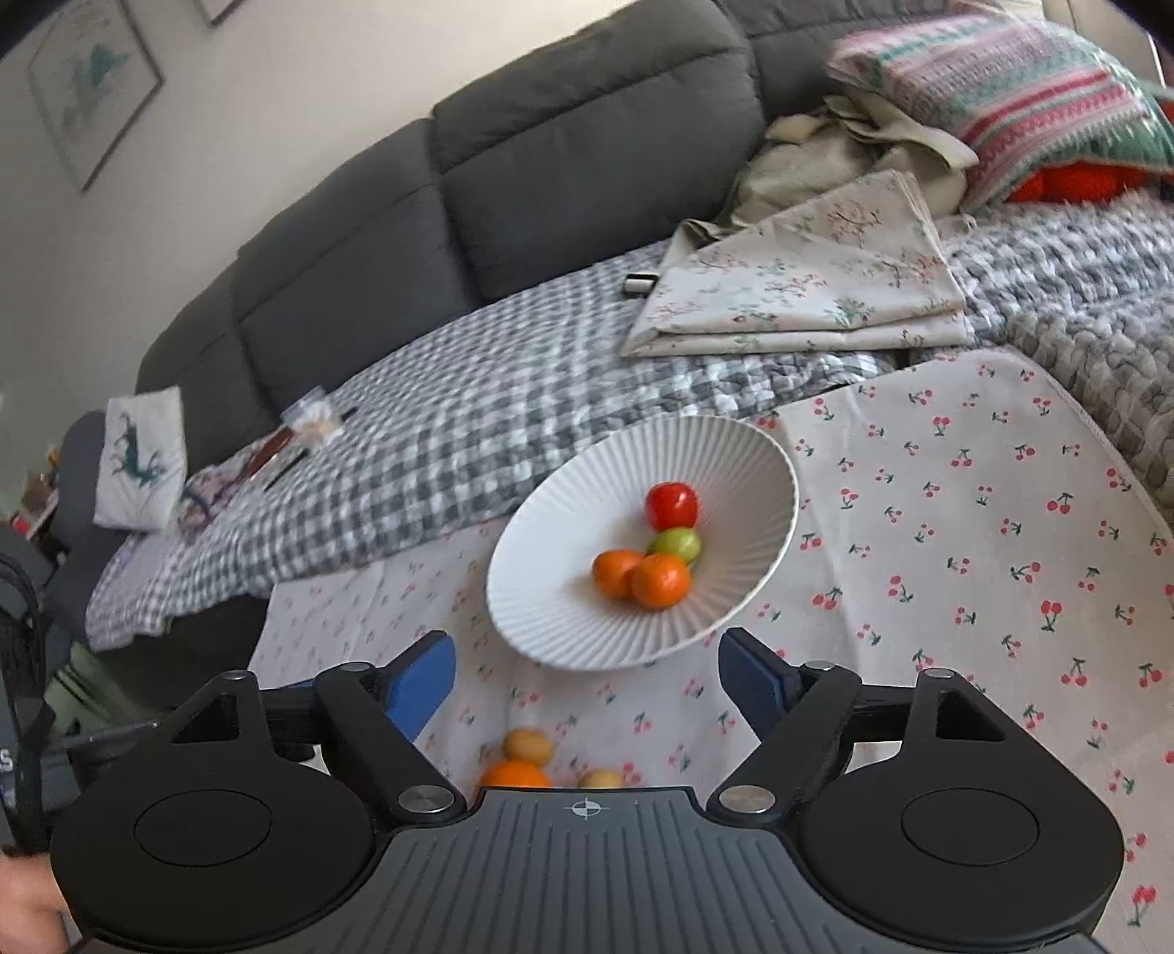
The answer for where the red tomato at x=670, y=505 is vertically in the image relative to the small orange fruit at x=511, y=773 is up.
Along the image's vertical axis, the small orange fruit at x=511, y=773 is displaced from the white ribbed plate at x=548, y=610 in this direction: down.
In image terms, the vertical direction the small orange fruit at x=511, y=773 must move to reach the green fruit at x=679, y=541 is up.
